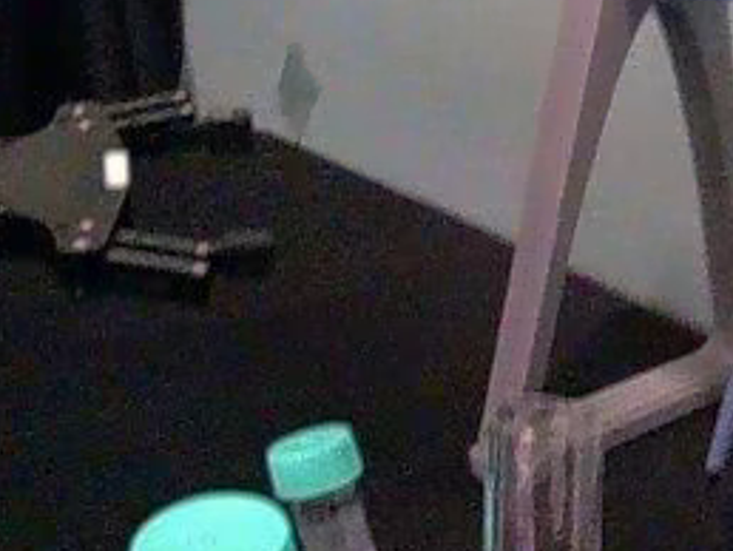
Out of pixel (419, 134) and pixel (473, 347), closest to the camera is pixel (473, 347).
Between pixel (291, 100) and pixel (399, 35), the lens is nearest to pixel (399, 35).
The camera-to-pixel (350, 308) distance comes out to sixty-five centimetres.
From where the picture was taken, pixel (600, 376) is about fifty-six centimetres away.
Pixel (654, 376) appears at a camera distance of fifty-two centimetres.
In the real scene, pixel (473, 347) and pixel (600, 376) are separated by seven centimetres, point to point.
